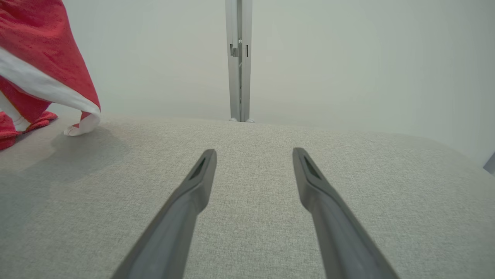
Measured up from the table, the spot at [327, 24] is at 193 millimeters.
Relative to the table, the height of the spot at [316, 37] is 155 millimeters.
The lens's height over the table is 187 millimeters.
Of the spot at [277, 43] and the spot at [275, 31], the spot at [275, 31] is higher.
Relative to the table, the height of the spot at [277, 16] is 208 millimeters.
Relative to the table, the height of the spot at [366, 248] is 131 millimeters.
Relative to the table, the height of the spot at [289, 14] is 214 millimeters.
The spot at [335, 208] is 130 millimeters above the table.
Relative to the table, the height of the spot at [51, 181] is 0 millimeters.
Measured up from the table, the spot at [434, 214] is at 0 millimeters.
